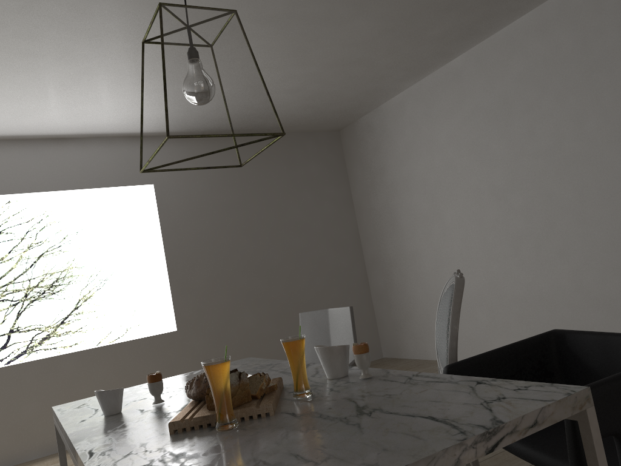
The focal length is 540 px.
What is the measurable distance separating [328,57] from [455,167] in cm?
138

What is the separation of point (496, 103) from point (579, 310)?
1.54m

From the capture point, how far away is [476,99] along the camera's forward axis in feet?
13.2

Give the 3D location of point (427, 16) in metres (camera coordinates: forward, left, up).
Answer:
(3.35, -0.73, 1.35)

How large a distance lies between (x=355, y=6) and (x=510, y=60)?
132cm

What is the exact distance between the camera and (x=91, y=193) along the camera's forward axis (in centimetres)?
451

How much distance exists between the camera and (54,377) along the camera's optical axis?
158 inches

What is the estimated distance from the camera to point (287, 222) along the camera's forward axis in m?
5.17

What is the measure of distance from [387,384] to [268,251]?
365cm

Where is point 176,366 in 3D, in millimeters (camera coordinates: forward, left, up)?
(4444, 1110, -1100)

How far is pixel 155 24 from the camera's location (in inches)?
113

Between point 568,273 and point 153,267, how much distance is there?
11.2ft

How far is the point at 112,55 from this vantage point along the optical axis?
3.11 m

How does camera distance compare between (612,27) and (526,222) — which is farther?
(526,222)

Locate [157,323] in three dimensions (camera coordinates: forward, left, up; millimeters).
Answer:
(4826, 1374, -808)

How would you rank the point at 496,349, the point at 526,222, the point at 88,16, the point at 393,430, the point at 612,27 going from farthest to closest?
the point at 526,222 > the point at 612,27 > the point at 88,16 > the point at 496,349 > the point at 393,430

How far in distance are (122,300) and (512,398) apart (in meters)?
4.18

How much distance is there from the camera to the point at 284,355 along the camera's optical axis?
4924 mm

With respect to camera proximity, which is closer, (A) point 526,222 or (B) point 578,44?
(B) point 578,44

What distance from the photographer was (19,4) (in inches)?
97.1

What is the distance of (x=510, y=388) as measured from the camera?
117 centimetres

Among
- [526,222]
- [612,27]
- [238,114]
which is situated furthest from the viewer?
[526,222]

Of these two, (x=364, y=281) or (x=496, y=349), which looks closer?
(x=496, y=349)
